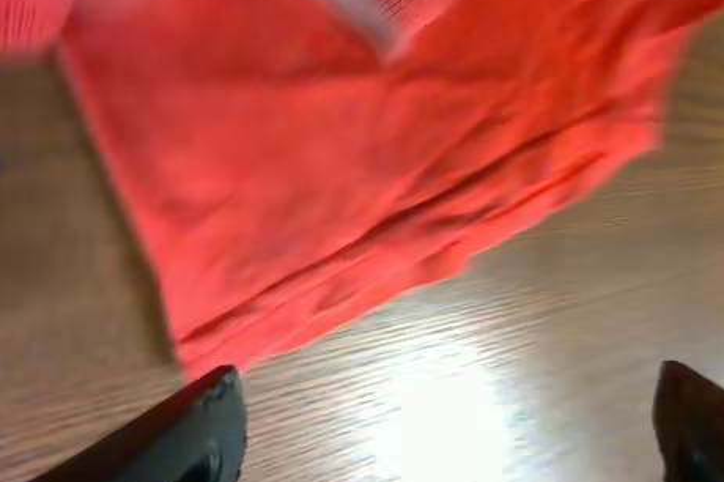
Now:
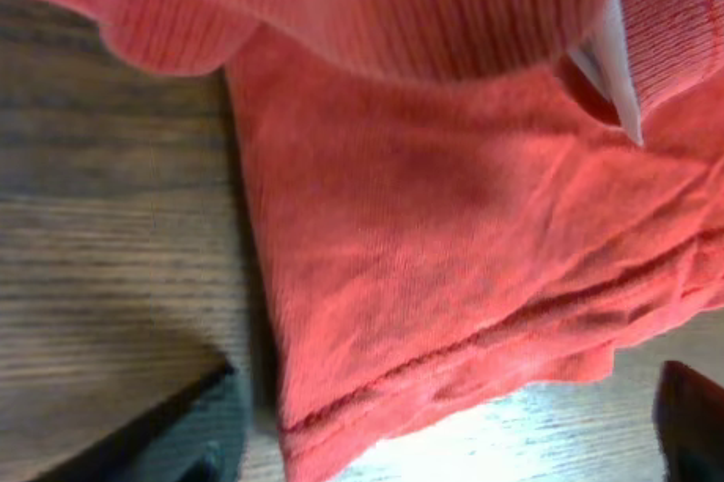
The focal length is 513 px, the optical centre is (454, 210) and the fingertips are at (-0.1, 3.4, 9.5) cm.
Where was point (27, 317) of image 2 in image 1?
out of view
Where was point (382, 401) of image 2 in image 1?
[265, 314]
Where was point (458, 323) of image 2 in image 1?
[319, 244]
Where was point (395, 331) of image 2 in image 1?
[261, 255]
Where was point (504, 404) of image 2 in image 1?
[388, 313]
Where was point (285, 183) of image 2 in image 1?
[131, 139]
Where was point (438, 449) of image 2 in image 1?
[334, 362]
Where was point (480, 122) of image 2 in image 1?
[290, 73]
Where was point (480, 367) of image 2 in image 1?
[350, 279]
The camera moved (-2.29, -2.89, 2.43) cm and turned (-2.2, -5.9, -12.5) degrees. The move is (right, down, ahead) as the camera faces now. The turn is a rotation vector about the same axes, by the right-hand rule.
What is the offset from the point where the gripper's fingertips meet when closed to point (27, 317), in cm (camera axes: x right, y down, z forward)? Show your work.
In image 1: out of view, so can't triangulate
Depth by eye ≈ 8.0 cm
Right of the camera = (x − centre x) × depth ÷ focal length = (27 − 454) × 8.0 ÷ 513 = -6.7 cm
Down from the camera = (y − centre y) × depth ÷ focal length = (317 − 210) × 8.0 ÷ 513 = 1.7 cm
Offset = (right, down, depth) − fingertips = (-6.7, 1.7, 8.0) − (-0.1, 3.4, 9.5) = (-6.6, -1.7, -1.5) cm
Between the fingers? no
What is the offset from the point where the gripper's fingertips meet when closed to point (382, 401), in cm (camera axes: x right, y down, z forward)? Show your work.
In image 1: (265, 314)
Lens distortion: small
Corrected for the turn = (265, 314) rotated by (2.2, 5.9, 12.5) degrees = (308, 255)
Disparity in y = 255 − 401 = -146 px
Pixels from centre = 255 − 210 = 45 px
Depth = (focal length × move down − pixels from centre × move ahead) ÷ disparity = (513 × (-2.89) − 45 × 2.43) ÷ (-146) = (-1482.57 − 109.35) ÷ (-146) = -1591.92 ÷ (-146) = 10.9 cm
Right of the camera = (x − centre x) × depth ÷ focal length = (382 − 454) × 10.9 ÷ 513 = -1.5 cm
Down from the camera = (y − centre y) × depth ÷ focal length = (401 − 210) × 10.9 ÷ 513 = 4.1 cm
Offset = (right, down, depth) − fingertips = (-1.5, 4.1, 10.9) − (-0.1, 3.4, 9.5) = (-1.4, 0.7, 1.4) cm
Between the fingers? maybe
